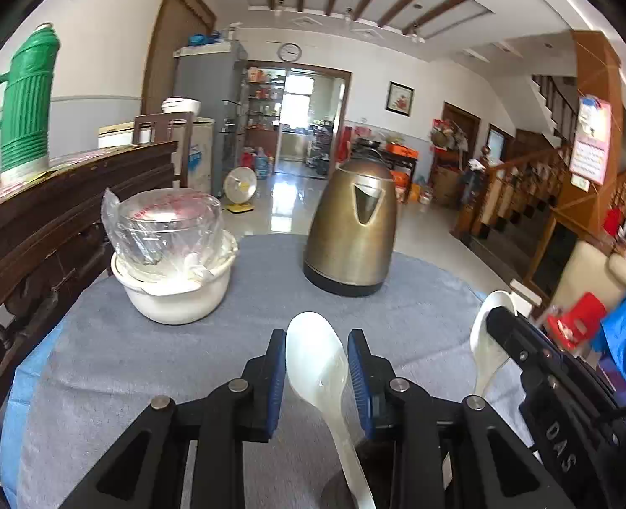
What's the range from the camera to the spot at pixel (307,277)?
18.0 in
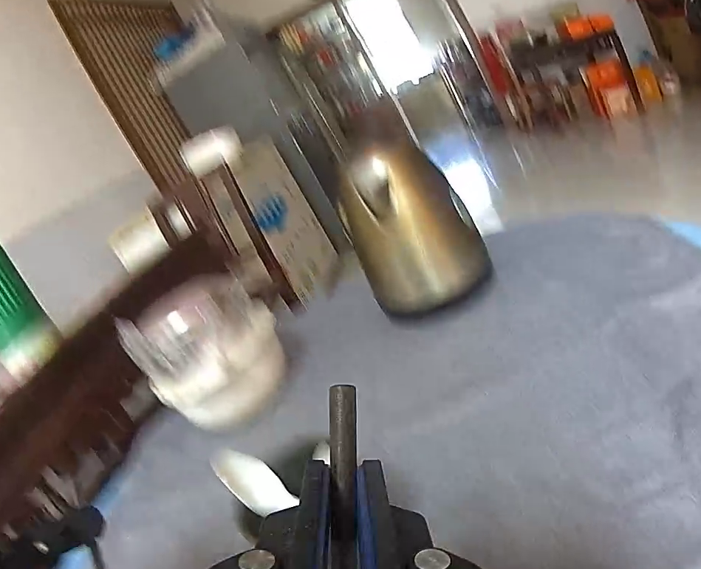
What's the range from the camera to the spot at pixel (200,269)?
36.7 in
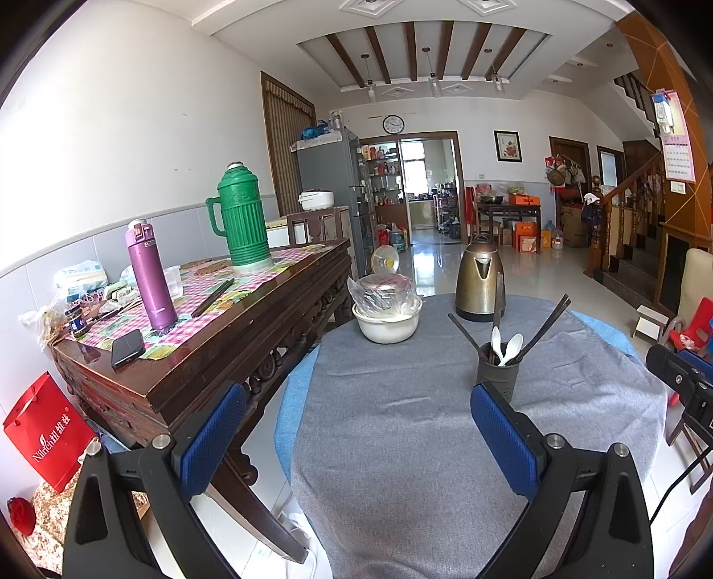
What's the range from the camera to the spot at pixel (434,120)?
146.1 in
